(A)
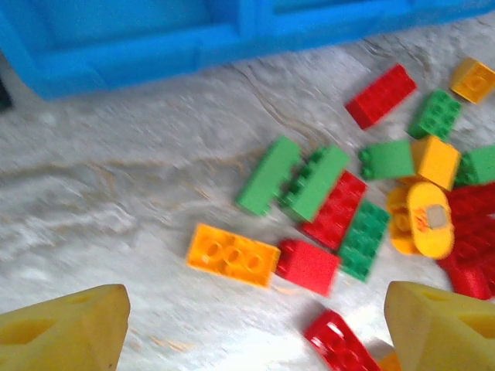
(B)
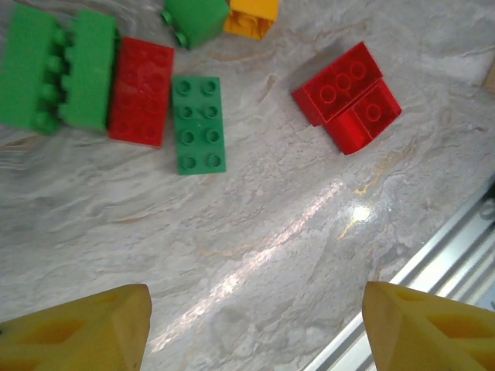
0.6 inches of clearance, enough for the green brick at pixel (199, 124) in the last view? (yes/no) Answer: No.
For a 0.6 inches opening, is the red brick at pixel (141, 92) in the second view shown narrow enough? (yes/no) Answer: No.
